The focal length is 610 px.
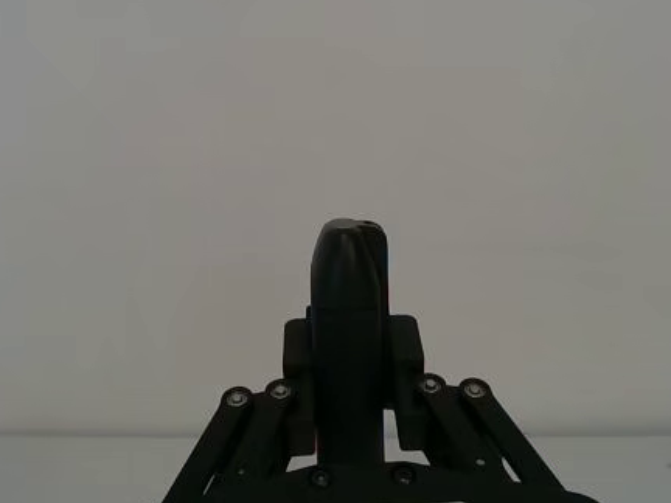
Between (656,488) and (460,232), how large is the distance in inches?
9.36

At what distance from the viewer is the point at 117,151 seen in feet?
1.784

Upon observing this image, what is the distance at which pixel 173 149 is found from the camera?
0.533 metres

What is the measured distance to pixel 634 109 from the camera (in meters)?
0.451

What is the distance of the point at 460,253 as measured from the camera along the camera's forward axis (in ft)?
1.707

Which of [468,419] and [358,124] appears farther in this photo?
[358,124]

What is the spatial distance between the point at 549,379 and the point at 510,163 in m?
0.203

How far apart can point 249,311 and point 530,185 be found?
279 mm

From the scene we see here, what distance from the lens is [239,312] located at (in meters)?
0.588

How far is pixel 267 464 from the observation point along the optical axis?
0.138 m

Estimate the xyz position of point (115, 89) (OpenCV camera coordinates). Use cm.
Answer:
(-19.2, -14.2, 52.1)

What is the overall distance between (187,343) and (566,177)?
1.269ft

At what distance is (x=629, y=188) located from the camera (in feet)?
1.554

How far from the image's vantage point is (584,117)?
459 millimetres

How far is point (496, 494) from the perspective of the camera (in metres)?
0.112

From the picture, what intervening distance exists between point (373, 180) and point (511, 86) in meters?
0.132

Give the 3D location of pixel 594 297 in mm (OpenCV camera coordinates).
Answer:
(216, 38, 514)

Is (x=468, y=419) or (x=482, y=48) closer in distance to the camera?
(x=468, y=419)

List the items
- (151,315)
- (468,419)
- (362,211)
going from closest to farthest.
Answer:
(468,419) → (362,211) → (151,315)

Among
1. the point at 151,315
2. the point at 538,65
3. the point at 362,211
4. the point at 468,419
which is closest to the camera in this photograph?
the point at 468,419

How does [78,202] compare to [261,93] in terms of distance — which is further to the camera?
[78,202]

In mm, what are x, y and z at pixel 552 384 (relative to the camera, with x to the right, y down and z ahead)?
(193, 117, 552)

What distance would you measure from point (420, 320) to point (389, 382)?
1.303 ft
